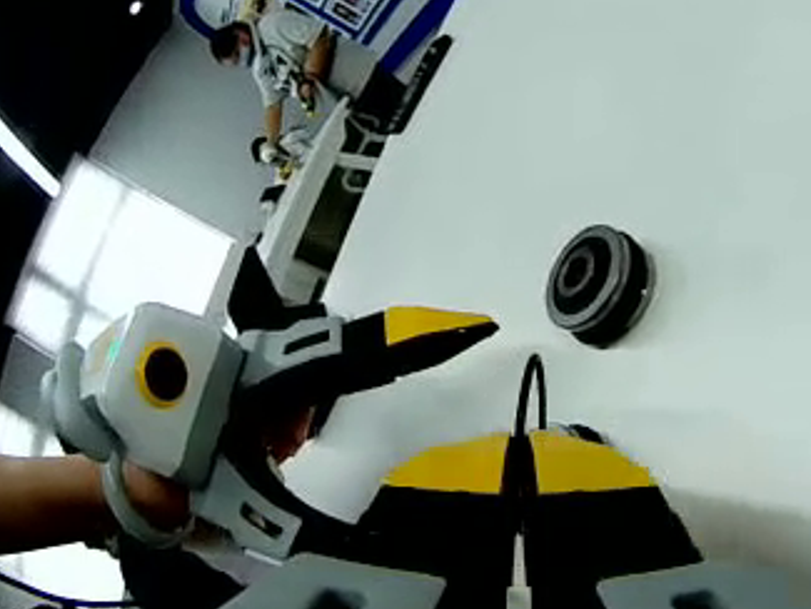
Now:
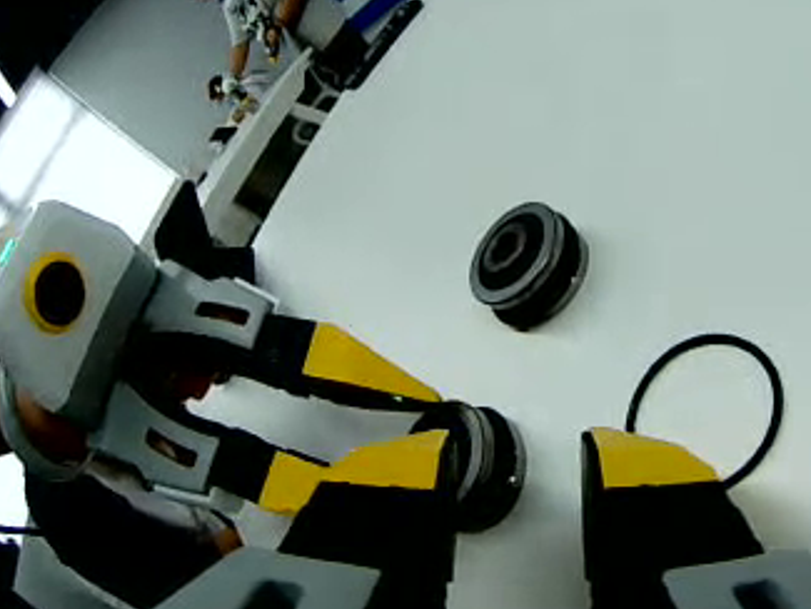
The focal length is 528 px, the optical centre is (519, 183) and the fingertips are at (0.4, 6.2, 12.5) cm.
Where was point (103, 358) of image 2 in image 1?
[208, 425]
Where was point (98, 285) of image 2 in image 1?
[197, 364]
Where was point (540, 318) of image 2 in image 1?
[617, 333]
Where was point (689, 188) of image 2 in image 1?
[742, 193]
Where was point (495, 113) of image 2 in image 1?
[544, 138]
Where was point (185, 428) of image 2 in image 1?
[274, 506]
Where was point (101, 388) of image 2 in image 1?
[208, 453]
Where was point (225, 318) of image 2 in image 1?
[310, 344]
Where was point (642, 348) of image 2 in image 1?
[719, 358]
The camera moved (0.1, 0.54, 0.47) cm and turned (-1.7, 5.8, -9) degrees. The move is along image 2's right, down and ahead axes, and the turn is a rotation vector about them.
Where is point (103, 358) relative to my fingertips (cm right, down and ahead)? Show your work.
Match in image 1: (208, 425)
Lens distortion: too large to triangulate
Estimated depth: about 13.9 cm
Right of the camera: about -15.0 cm
Down from the camera: about 6.3 cm
From the fingertips = (right, down, depth) - fingertips = (-15.0, 6.3, 13.9) - (0.4, 6.2, 12.5) = (-15.4, 0.1, 1.4) cm
Between the fingers? no
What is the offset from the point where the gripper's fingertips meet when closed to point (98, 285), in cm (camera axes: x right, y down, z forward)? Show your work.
Match in image 1: (197, 364)
Lens distortion: too large to triangulate
Estimated depth: about 14.0 cm
Right of the camera: about -14.9 cm
Down from the camera: about 3.6 cm
From the fingertips = (right, down, depth) - fingertips = (-14.9, 3.6, 14.0) - (0.4, 6.2, 12.5) = (-15.3, -2.6, 1.5) cm
Between the fingers? no
